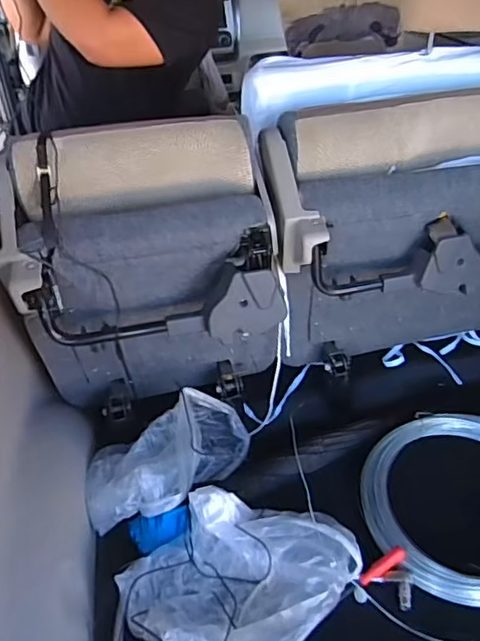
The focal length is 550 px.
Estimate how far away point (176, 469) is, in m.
1.049
